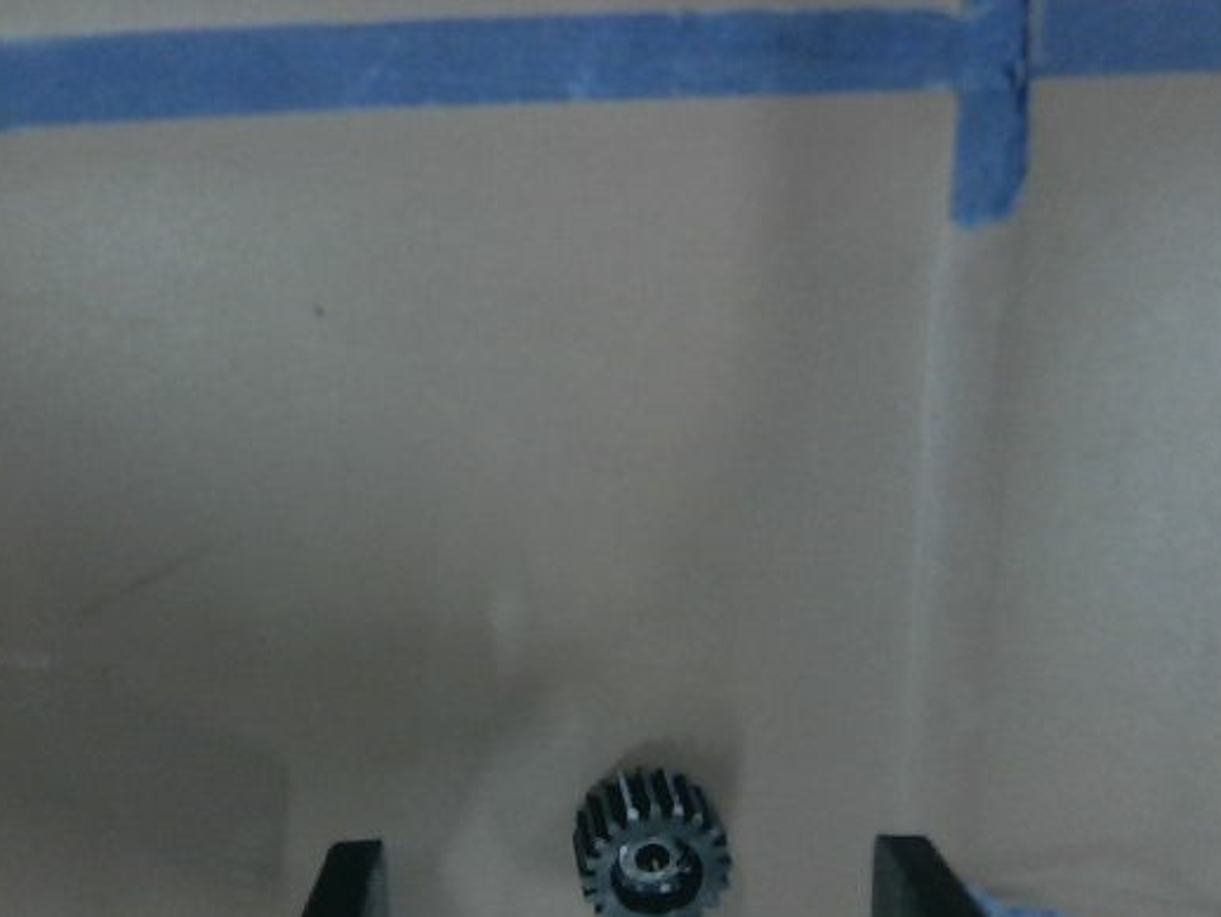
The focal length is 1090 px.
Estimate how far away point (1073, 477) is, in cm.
15.3
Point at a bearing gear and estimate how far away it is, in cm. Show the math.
Location: (647, 842)
Opposite edges: (577, 868), (721, 832)
Span in pixels = √((721 − 577)² + (868 − 832)²) = 148 px
Physical span ≈ 2.1 cm
Depth = focal length × physical span / span in pixels = 1090 × 2.1 / 148 = 15.5 cm
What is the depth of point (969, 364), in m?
0.148
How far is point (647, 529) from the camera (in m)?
0.151
